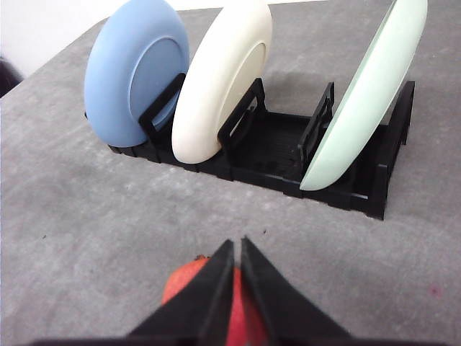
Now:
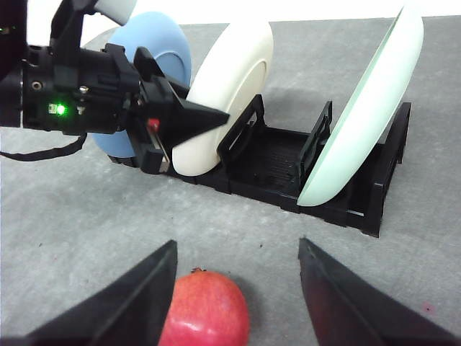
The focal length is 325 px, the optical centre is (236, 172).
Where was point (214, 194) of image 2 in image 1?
[216, 182]
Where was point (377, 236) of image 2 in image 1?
[381, 218]
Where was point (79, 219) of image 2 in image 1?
[82, 210]
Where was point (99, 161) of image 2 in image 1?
[100, 152]
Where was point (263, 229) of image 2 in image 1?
[266, 215]
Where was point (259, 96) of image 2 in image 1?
[259, 79]
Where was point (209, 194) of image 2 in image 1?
[211, 181]
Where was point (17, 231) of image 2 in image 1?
[21, 224]
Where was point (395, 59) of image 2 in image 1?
[398, 34]
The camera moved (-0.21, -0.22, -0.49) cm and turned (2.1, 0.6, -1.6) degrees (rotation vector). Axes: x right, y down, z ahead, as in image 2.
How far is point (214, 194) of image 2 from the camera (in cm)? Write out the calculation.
Match in image 1: (216, 182)
Lens distortion: small
Without the rotation = (216, 182) rotated by (-2.1, -0.6, 1.6) degrees = (212, 193)
Shift in x = 212 - 214 = -2 px, too small to triangulate
Depth ≈ 41.9 cm
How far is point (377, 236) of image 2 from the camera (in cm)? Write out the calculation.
Match in image 1: (381, 218)
Lens distortion: small
Without the rotation = (381, 218) rotated by (-2.1, -0.6, 1.6) degrees = (376, 234)
Shift in y = 234 - 236 = -2 px, too small to triangulate
Depth ≈ 32.4 cm
